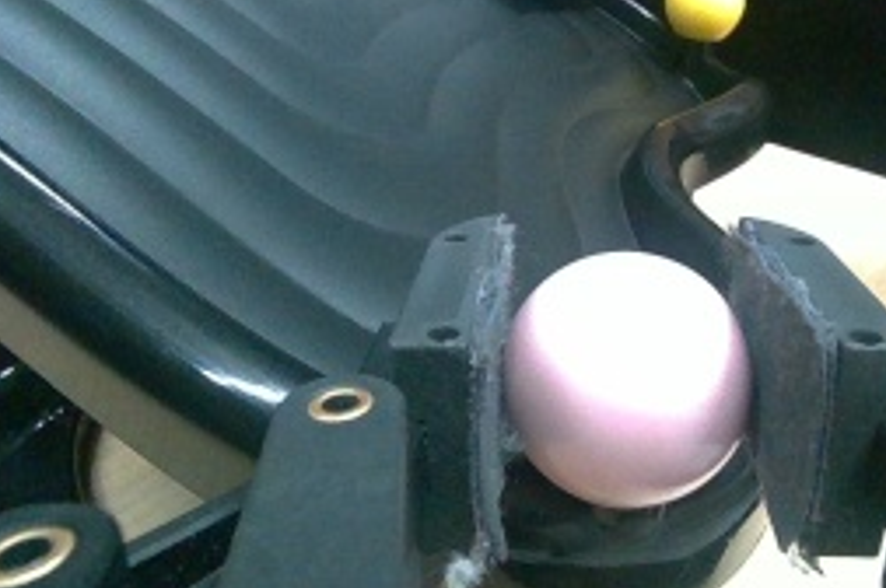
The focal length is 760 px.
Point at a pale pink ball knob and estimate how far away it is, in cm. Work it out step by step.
Location: (625, 355)
Endpoints: (506, 379), (747, 379)
Apparent span = 747 - 506 = 241 px
True span ~ 2.8 cm
Depth = focal length * true span / apparent span = 760 * 2.8 / 241 = 8.8 cm
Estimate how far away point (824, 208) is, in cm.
46.1
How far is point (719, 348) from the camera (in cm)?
8.9
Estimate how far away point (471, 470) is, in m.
0.07
